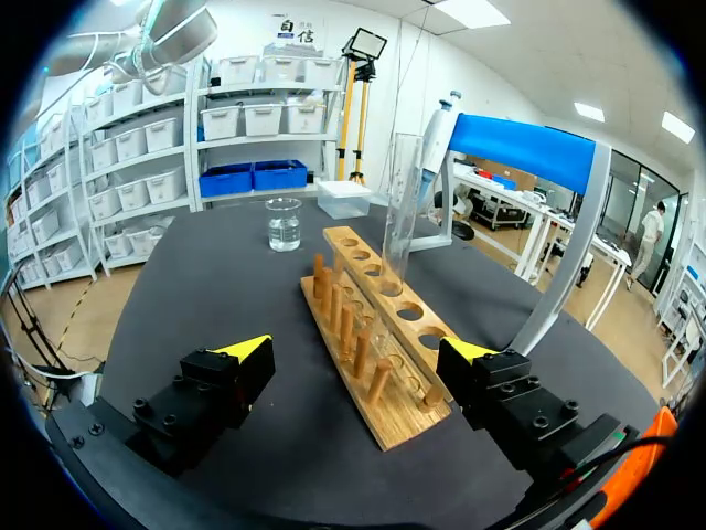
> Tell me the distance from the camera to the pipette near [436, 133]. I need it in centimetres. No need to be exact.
30
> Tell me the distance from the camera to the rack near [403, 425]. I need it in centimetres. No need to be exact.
15
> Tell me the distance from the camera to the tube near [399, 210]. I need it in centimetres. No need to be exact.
16
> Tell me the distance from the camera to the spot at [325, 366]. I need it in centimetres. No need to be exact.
21
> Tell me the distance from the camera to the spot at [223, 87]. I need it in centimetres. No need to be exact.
111
